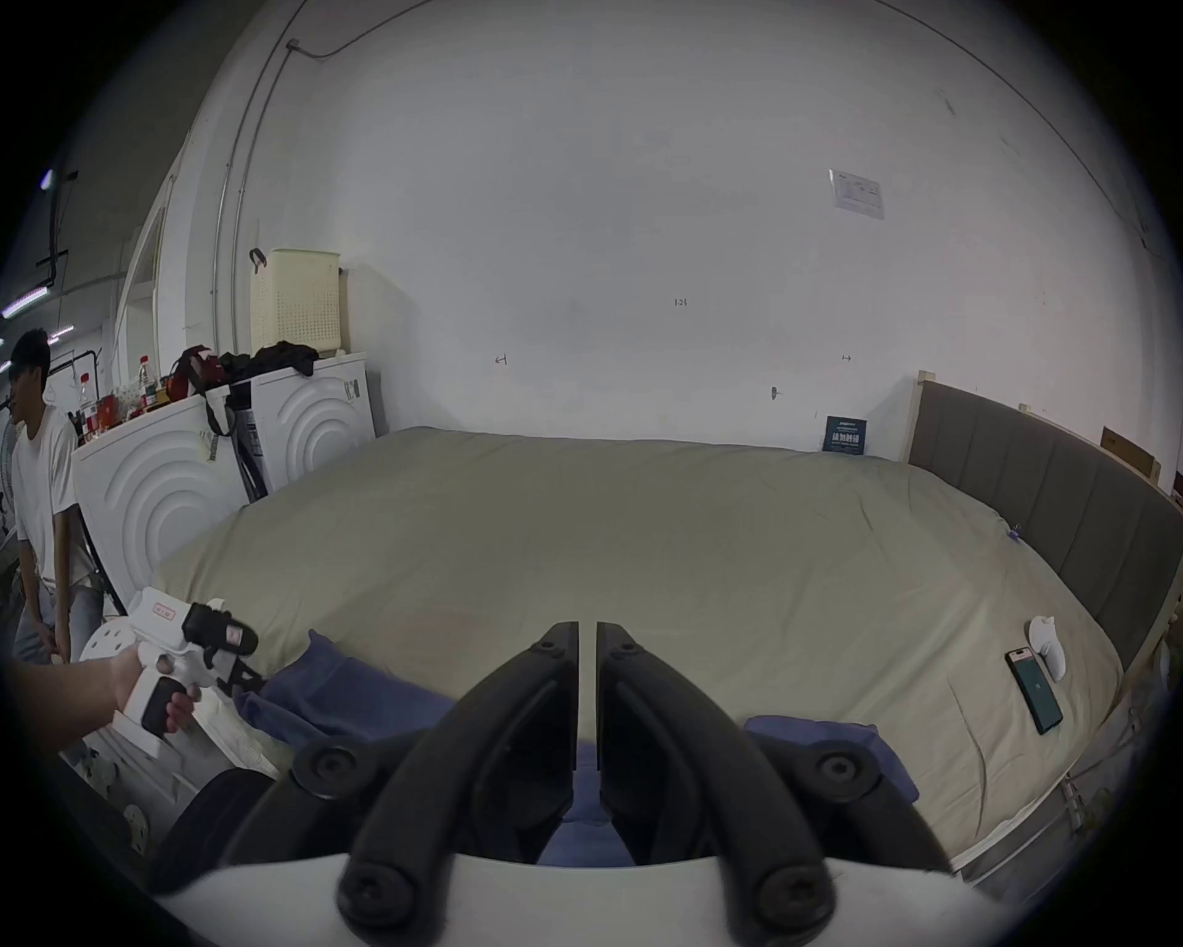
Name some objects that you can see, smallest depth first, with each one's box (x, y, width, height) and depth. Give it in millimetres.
white washing machine: [232, 353, 143, 140], 893 mm
dark blue box: [823, 416, 44, 39], 1069 mm

